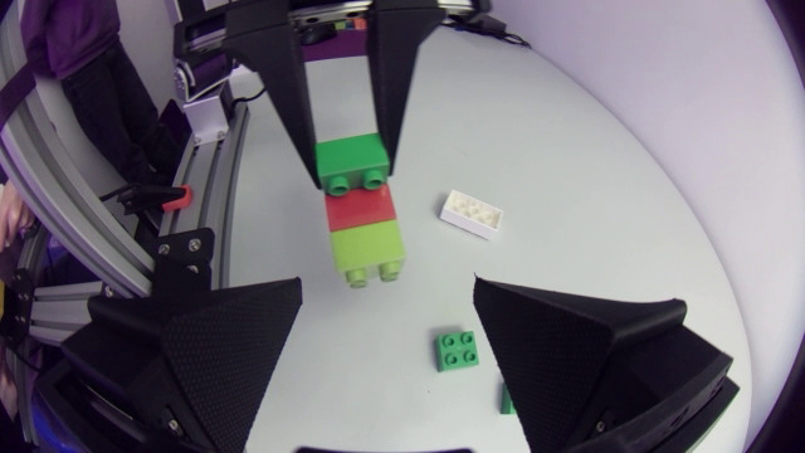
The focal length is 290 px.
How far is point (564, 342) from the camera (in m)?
0.052
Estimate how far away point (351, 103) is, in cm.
46.4
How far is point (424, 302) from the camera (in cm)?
25.8
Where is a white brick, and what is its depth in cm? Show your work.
Pixel: (476, 210)
Endpoints: (444, 203), (499, 227)
Apparent size = sqrt((499 - 444)**2 + (227 - 203)**2) = 60 px
Actual size ~ 6.6 cm
Depth = focal length * actual size / apparent size = 290 * 6.6 / 60 = 31.9 cm
